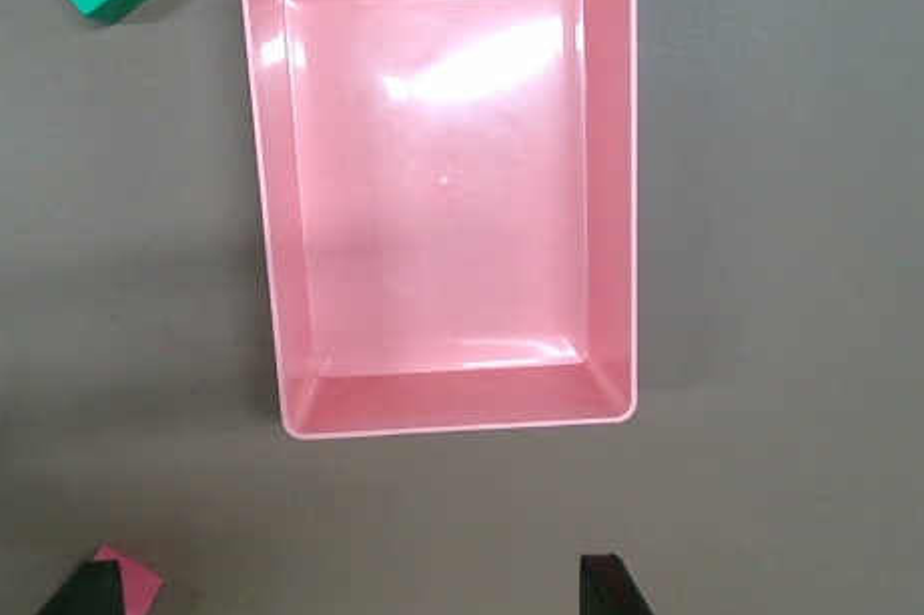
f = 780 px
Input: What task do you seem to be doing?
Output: Possibly sorting blocks into a container
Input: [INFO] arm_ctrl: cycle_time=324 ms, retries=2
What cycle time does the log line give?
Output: The log line gives a cycle time of 324 ms.
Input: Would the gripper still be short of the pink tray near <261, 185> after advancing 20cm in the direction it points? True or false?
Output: true
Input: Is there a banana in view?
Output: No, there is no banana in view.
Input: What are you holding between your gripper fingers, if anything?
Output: Nothing that can be seen
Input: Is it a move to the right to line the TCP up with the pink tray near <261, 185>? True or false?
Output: false
